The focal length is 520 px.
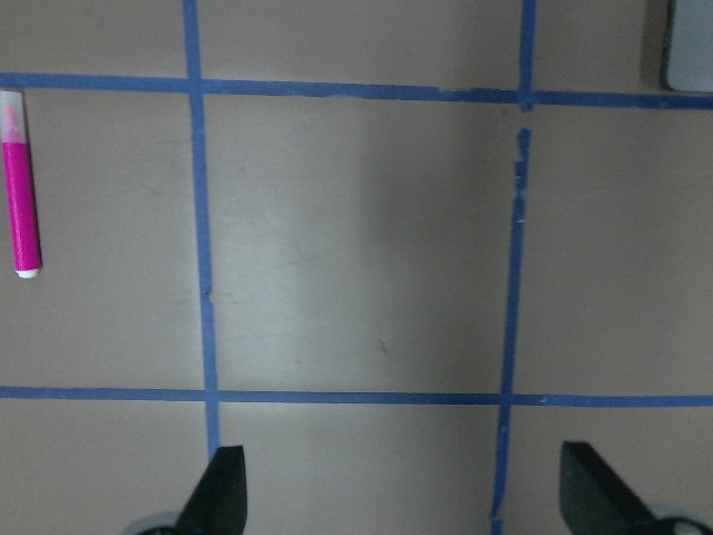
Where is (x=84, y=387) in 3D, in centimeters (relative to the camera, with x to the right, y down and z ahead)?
(-22.4, 9.6, 42.0)

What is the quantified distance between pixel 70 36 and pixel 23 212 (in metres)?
0.131

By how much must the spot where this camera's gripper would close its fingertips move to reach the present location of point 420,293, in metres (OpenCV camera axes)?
(0.036, -0.038, 0.250)

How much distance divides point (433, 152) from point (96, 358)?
312 millimetres

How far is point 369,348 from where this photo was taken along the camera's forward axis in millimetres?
419

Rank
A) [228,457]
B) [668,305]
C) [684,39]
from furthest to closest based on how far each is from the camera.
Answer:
1. [668,305]
2. [684,39]
3. [228,457]

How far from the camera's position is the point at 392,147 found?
0.386m

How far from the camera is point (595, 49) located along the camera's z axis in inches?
14.73

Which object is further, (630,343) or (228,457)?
(630,343)

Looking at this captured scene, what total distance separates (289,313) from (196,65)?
19.6 centimetres

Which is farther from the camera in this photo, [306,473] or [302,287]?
[306,473]

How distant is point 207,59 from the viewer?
369 mm

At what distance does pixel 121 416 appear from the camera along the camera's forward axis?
1.400ft

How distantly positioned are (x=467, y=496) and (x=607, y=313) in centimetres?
19.7

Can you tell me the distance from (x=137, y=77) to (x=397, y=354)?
0.937 feet

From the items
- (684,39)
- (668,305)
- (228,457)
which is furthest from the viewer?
(668,305)

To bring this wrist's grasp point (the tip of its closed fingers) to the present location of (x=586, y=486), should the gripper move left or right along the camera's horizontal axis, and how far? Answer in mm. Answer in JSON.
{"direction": "right", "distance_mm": 44}

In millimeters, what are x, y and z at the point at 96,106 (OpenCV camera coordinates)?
(-190, -118, 373)

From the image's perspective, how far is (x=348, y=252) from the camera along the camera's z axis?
0.402 metres

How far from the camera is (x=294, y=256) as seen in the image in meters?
0.401

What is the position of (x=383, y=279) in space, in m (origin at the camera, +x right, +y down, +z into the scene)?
(0.019, 0.008, 0.407)

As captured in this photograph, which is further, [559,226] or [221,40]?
[559,226]

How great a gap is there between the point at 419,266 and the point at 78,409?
0.303 metres

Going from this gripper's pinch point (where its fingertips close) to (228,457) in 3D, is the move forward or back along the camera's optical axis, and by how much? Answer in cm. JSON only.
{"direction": "back", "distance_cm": 2.4}

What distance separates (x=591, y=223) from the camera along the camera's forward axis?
40.2 cm

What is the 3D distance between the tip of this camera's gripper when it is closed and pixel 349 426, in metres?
0.284

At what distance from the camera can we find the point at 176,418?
428 millimetres
